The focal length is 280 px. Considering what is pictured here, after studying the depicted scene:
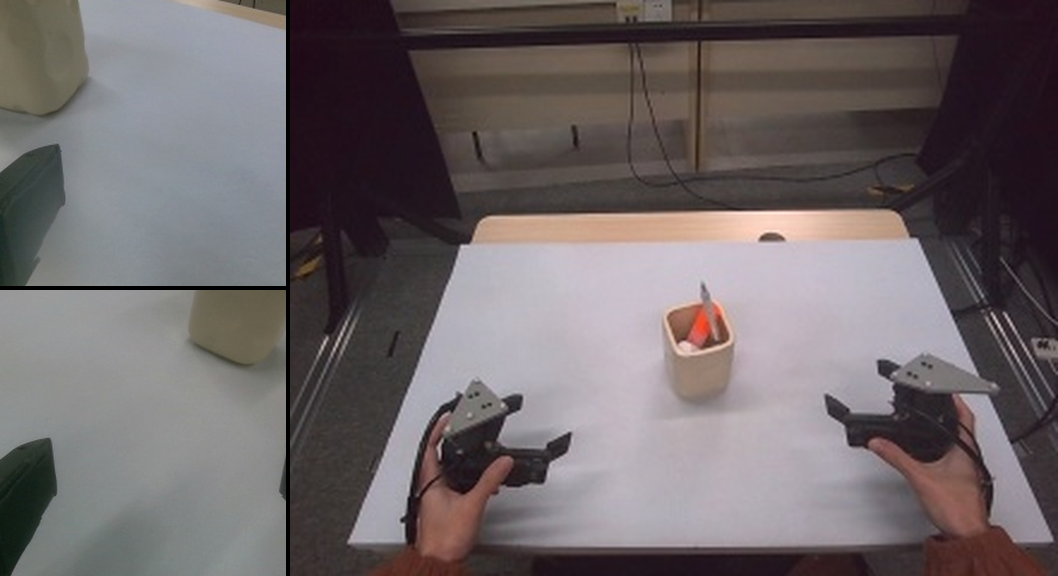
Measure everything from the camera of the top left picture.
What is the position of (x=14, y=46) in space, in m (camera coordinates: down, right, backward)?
(-0.063, -0.084, -0.185)

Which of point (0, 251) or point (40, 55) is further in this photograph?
point (40, 55)

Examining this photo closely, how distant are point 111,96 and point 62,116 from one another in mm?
48

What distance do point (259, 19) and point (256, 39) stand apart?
118 mm

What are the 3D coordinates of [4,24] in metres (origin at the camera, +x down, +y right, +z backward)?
(-0.073, -0.085, -0.174)

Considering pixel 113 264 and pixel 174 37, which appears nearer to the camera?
pixel 113 264

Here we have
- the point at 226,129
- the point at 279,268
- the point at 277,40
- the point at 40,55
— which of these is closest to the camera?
the point at 279,268

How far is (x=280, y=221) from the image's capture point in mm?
168

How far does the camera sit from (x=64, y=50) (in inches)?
8.51

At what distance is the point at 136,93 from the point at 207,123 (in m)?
0.073

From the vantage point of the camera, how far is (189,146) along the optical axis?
21.1 centimetres

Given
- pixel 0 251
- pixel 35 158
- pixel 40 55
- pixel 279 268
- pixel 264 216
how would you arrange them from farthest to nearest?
1. pixel 40 55
2. pixel 264 216
3. pixel 279 268
4. pixel 35 158
5. pixel 0 251

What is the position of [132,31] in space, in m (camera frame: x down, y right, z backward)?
(-0.140, -0.012, -0.347)

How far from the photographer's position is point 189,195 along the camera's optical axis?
0.182 m

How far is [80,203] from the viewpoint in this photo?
0.594ft

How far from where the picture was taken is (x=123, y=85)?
26.8 cm

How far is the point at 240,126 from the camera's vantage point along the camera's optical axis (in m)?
0.225

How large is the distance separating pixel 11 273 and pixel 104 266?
9.6 cm

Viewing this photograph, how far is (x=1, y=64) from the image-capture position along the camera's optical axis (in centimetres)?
19.7

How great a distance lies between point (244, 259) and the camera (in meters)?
0.152

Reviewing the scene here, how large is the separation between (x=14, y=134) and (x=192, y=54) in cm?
19.8

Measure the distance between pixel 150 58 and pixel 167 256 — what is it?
21.3 cm

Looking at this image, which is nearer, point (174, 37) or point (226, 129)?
point (226, 129)
